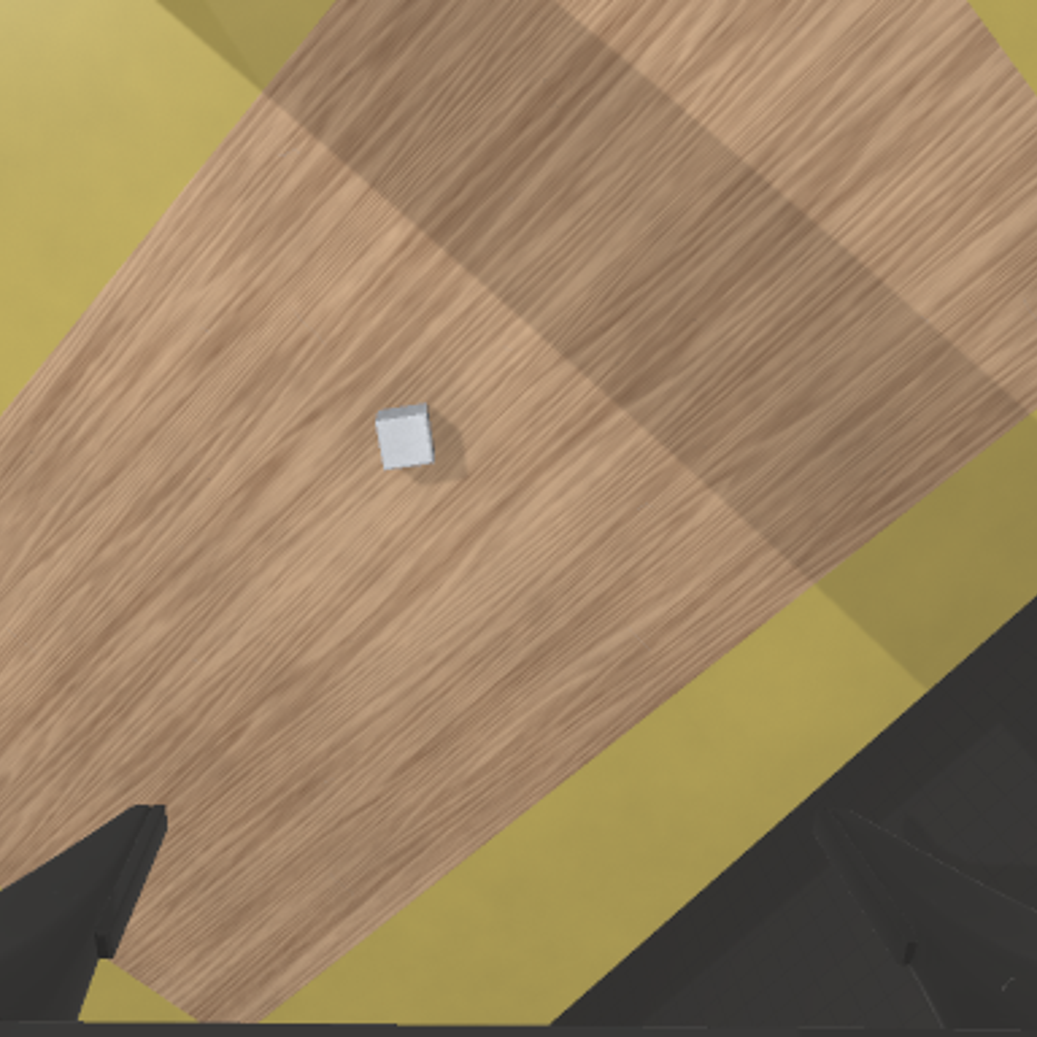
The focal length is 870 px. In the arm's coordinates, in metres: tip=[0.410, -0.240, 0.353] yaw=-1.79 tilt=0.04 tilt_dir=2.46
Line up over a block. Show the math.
Block: pixel (406, 436)
Where the gripper would land: (455, 405)
Offset right in the image: about -0.020 m
Offset up in the image: about -0.008 m
Image right, in the arm's axes = (cos(yaw), sin(yaw)) = (cos(-1.79), sin(-1.79)) = (-0.217, -0.976)
Image up, in the arm's axes = (-sin(yaw), cos(yaw)) = (0.976, -0.217)
Move = offset right * image right + offset up * image up = -0.020 * (-0.217, -0.976) + (-0.008) * (0.976, -0.217) = (-0.003, 0.021) m
Goal = tip + move = (0.410, -0.240) + (-0.003, 0.021) = (0.407, -0.219) m
Length of the move = sqrt((-0.003)^2 + 0.021^2) = 0.021 m
Lined up before moving (within 0.02 m)? 0.021 >= 0.02, so no
